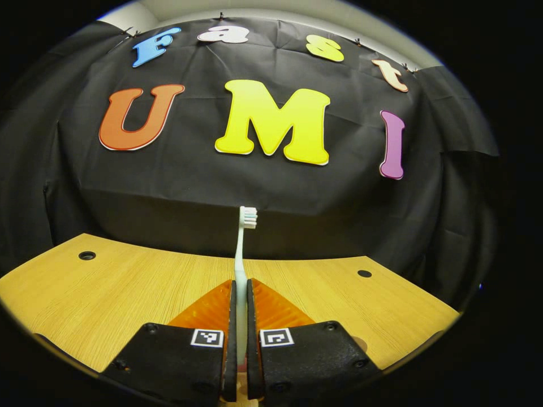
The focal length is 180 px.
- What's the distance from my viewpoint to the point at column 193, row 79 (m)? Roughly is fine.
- 0.42 meters
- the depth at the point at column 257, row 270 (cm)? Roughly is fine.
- 46 centimeters
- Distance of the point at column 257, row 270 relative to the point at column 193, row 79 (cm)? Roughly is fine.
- 71 centimeters
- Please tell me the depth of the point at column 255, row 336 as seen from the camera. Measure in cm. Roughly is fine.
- 7 centimeters
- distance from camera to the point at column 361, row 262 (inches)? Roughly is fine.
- 23 inches
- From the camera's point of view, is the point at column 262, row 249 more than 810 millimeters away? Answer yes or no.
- No
